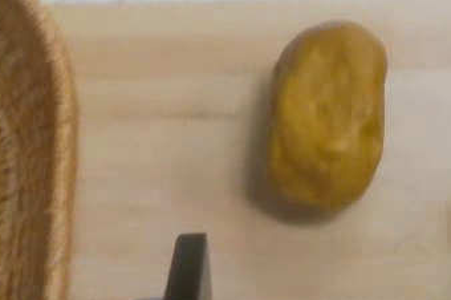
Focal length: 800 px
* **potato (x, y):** 328,117
